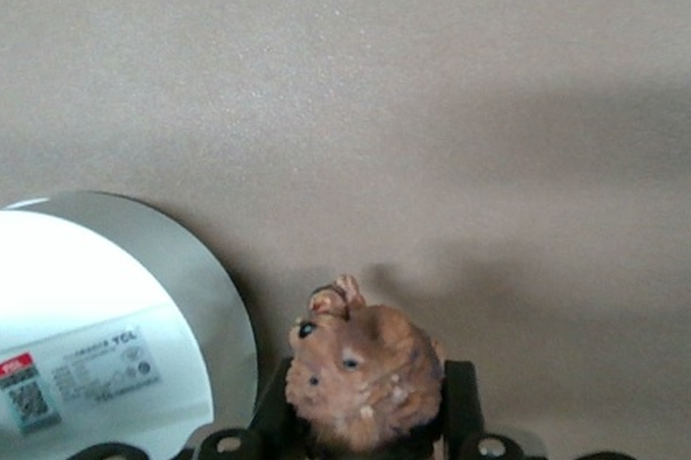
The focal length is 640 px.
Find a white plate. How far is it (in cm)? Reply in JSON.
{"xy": [50, 342], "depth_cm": 19.4}
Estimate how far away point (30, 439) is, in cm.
20.0
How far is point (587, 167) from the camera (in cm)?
19.8
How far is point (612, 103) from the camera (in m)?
0.195
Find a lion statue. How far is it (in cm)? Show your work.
Pixel: (366, 376)
Edge pixels: (306, 424), (434, 422)
Size in pixels = √((434 − 306)² + (424 − 422)²) = 128 px
Actual size ≈ 2.7 cm
Depth = focal length × actual size ÷ size in pixels = 640 × 2.7 ÷ 128 = 13.5 cm
